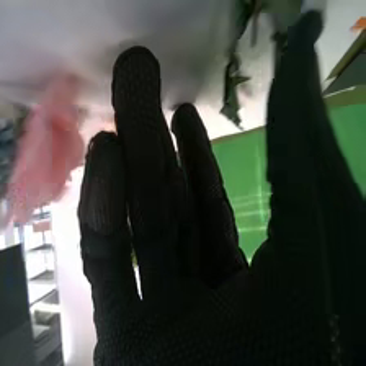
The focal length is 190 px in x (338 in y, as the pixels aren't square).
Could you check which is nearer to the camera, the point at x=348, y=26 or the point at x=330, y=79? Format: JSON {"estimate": "point at x=348, y=26"}
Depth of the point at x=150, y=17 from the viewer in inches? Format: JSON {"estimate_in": 2.9}
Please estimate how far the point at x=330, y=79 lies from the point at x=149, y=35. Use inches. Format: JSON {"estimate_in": 6.5}
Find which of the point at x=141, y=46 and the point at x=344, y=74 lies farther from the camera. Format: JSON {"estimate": "point at x=344, y=74"}
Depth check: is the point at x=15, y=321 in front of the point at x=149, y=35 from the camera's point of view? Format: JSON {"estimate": false}
